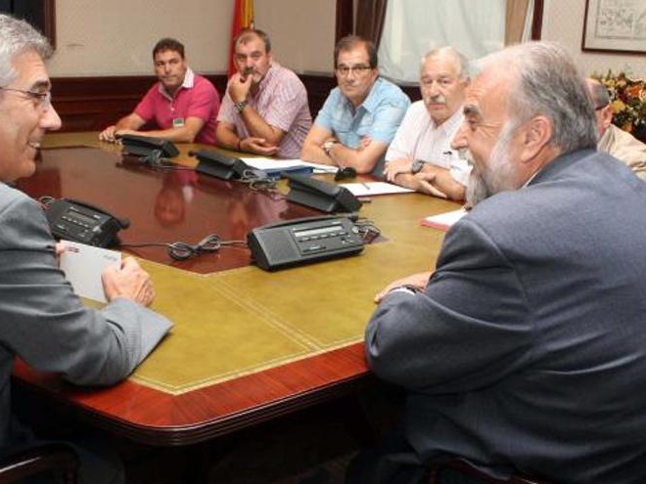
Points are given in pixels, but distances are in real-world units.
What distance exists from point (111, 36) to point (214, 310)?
4918 mm

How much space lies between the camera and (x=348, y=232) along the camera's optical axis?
215 cm

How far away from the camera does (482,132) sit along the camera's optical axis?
5.15 feet

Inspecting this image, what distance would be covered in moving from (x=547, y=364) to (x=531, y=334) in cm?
6

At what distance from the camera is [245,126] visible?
451 centimetres

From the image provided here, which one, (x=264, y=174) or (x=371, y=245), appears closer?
(x=371, y=245)

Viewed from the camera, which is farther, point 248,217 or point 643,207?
point 248,217

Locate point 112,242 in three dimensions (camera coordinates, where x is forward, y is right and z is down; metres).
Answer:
(2.16, -0.58, 0.00)

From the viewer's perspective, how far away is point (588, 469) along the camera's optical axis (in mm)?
1356

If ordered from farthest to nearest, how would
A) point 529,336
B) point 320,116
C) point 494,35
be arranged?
point 494,35
point 320,116
point 529,336

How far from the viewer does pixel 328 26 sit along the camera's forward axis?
6.12 metres

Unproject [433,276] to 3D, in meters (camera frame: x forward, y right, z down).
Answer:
(1.40, 0.19, 0.06)

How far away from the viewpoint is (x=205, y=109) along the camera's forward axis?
182 inches

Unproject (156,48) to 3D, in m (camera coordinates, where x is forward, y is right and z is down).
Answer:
(4.59, -0.98, -1.14)

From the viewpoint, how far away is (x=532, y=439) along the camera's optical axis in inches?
53.4

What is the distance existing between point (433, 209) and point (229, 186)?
802mm

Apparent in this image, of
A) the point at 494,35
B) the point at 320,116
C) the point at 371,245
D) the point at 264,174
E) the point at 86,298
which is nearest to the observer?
the point at 86,298

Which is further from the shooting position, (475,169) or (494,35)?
(494,35)

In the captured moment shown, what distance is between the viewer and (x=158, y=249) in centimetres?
214

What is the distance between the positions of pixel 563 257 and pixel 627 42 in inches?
136

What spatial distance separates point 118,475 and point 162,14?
17.3ft

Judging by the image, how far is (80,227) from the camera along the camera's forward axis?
2139 mm

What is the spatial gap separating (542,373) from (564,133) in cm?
44
